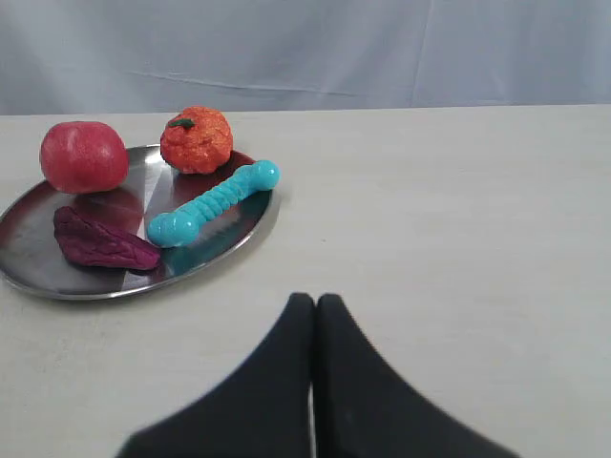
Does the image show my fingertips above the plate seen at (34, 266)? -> No.
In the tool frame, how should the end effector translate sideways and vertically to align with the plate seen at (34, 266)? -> Left: 23.0 cm; down: 11.5 cm.
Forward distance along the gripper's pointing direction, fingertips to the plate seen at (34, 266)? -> About 26.7 cm.
